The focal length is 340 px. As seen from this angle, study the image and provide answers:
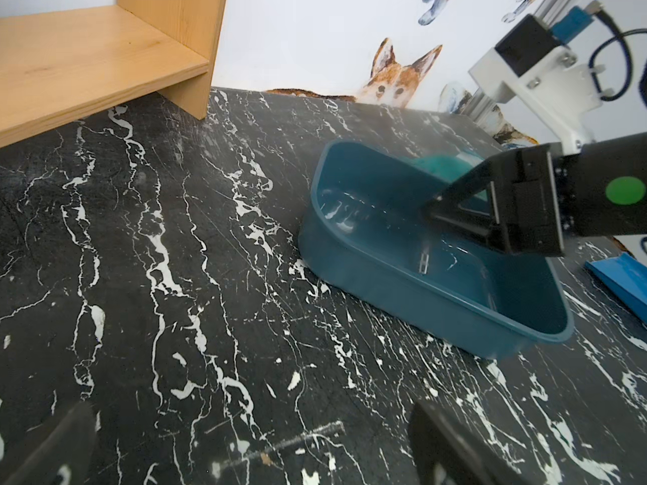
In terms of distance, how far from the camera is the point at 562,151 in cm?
27.8

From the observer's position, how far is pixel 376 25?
0.577m

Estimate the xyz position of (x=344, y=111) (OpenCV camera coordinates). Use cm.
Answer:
(3.1, -21.2, 58.8)

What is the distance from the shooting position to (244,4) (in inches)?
17.66

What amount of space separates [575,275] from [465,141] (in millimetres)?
289

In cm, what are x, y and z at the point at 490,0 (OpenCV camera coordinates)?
(28.8, -40.6, 65.7)

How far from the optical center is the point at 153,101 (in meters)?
0.392

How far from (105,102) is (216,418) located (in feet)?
0.834

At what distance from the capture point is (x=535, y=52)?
27.5 cm

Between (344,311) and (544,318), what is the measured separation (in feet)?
0.574

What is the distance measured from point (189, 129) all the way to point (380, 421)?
0.348m

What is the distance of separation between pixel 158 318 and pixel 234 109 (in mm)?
319

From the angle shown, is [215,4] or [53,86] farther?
[215,4]

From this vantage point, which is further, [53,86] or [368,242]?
[368,242]

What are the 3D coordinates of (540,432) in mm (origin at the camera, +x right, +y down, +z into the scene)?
(173, 147, 330)

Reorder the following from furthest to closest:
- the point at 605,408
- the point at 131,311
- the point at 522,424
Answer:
the point at 605,408, the point at 522,424, the point at 131,311

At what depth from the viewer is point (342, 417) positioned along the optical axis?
0.839ft

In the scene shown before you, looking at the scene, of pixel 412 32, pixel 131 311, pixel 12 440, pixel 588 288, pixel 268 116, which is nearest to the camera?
pixel 12 440

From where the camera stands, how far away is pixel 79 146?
298 mm

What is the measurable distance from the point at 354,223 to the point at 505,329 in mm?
164

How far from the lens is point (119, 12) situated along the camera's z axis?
35.4 centimetres

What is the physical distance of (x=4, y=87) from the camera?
210 millimetres

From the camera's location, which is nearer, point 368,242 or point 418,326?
point 418,326
